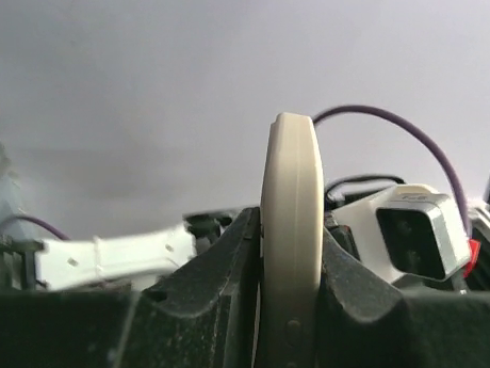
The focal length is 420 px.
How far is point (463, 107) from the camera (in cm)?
76.5
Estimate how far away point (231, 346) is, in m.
0.065
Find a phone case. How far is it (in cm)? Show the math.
Location: (292, 166)
Edges: (263, 267), (320, 269)
Size in the image = sqrt((320 - 263)**2 + (269 - 267)**2) = 57 px
True size ~ 1.2 cm
Distance = focal length * true size / size in the image = 420 * 1.2 / 57 = 8.8 cm
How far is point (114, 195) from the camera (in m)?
0.773
